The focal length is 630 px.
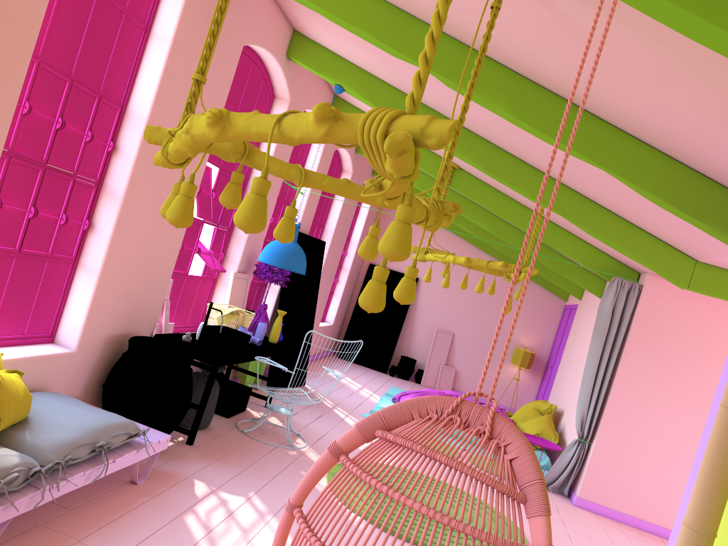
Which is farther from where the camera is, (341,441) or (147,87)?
(147,87)

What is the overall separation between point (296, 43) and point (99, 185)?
2.96m

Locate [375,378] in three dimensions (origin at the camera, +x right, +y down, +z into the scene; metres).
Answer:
(0.23, 1.96, 12.55)

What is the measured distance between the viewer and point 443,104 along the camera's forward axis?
5.98m

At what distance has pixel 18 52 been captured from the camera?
331 cm

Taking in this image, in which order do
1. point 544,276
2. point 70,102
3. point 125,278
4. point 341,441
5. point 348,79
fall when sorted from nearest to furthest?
point 341,441 → point 70,102 → point 125,278 → point 348,79 → point 544,276

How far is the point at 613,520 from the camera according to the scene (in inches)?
292

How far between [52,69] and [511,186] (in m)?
4.11

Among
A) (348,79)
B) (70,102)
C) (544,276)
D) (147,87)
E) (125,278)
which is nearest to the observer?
(70,102)

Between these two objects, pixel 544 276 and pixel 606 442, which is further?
pixel 544 276

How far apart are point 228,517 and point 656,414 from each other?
5372mm

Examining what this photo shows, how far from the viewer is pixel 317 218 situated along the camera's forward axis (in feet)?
34.3

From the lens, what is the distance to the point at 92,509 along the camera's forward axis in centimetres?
387

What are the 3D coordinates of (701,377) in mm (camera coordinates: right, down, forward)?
(3948, 1142, 7378)

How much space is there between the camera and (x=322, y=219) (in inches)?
424

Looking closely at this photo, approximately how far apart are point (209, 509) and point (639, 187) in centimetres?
360

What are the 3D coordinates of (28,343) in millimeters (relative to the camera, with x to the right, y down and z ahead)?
(-2336, 437, 4394)

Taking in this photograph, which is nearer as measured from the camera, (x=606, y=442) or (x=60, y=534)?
(x=60, y=534)

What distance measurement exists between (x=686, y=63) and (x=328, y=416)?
6.23 meters

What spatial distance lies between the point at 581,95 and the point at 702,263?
278 centimetres

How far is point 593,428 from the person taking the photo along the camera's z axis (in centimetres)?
779

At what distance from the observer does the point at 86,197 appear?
14.9 ft

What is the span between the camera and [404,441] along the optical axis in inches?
67.9
